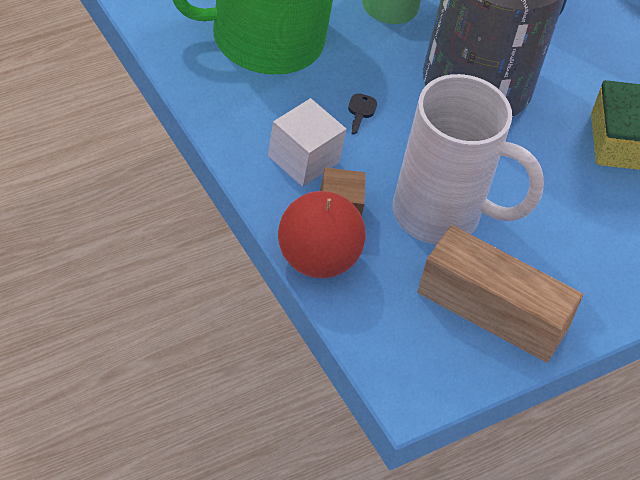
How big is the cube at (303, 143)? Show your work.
Actual span: about 5.2 cm
Edges: (282, 168), (329, 115)
Span in the image = sqrt((329 - 282)^2 + (168 - 115)^2) = 71 px
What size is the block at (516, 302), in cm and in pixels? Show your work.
Actual span: about 10.6 cm
Edges: (429, 255), (567, 329)
Span in the image = sqrt((567 - 429)^2 + (329 - 255)^2) = 157 px
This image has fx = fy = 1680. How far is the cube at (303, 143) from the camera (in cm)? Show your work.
Distance = focal length * actual span / span in the image = 1680 * 5.2 / 71 = 123.0 cm
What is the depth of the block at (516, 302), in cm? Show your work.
Distance = focal length * actual span / span in the image = 1680 * 10.6 / 157 = 113.4 cm
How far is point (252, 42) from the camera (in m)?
1.274
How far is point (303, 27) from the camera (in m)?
1.265
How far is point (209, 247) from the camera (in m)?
2.246
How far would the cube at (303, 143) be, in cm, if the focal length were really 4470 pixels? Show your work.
Distance = focal length * actual span / span in the image = 4470 * 5.2 / 71 = 327.4 cm
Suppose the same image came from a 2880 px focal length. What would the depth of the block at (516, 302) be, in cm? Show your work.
Distance = focal length * actual span / span in the image = 2880 * 10.6 / 157 = 194.4 cm
